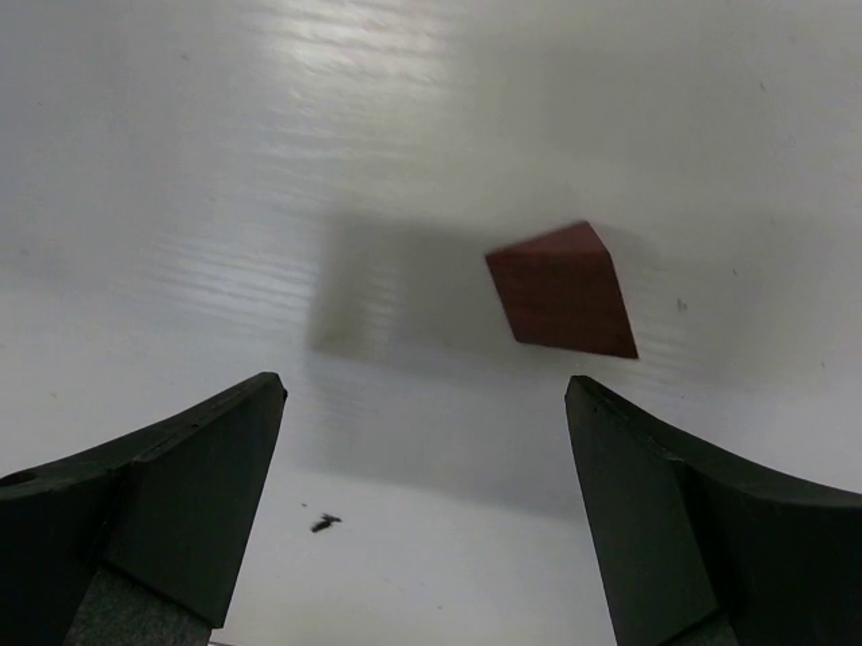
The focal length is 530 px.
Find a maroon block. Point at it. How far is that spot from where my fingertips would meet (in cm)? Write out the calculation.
Where the fingertips would meet: at (422, 387), depth ≈ 14.9 cm
Maroon block: at (555, 279), depth ≈ 13.5 cm
Ahead = object depth - fingertip depth = 13.5 - 14.9 = -1.4 cm
Right of the fingertips ≈ 3.5 cm
Down from the fingertips ≈ -2.9 cm
Total distance = sqrt(ahead^2 + right^2 + down^2) = sqrt((-1.4)^2 + 3.5^2 + (-2.9)^2) = 4.8 cm
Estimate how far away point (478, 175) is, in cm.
13.9
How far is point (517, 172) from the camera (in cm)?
13.8
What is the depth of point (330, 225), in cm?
14.8
